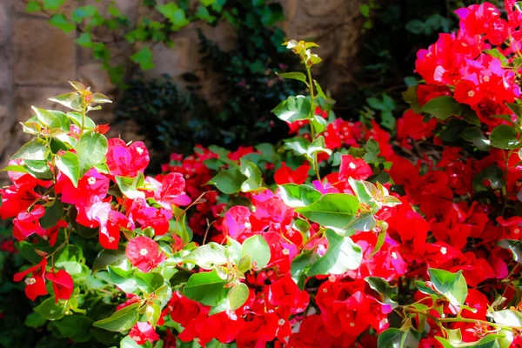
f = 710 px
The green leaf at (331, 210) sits 0.741 metres from the camera.
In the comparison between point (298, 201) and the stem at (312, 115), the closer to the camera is point (298, 201).
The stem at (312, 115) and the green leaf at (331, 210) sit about 0.245 metres from each other.
